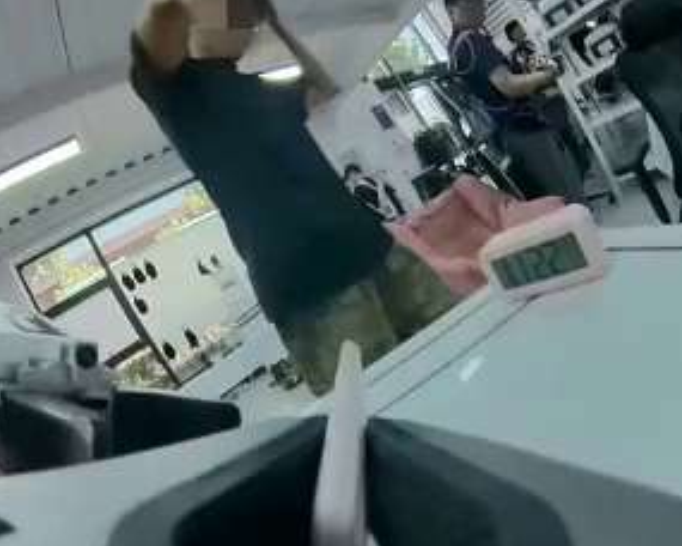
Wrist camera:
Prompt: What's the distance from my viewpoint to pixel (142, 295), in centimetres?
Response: About 390 centimetres.

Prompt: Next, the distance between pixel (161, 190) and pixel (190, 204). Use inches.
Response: Roughly 15 inches.

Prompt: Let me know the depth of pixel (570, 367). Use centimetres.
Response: I'd say 25 centimetres.

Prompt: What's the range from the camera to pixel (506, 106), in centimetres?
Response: About 147 centimetres from the camera.

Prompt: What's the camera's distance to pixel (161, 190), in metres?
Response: About 4.00 metres from the camera.

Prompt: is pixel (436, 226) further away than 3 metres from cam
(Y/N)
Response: N

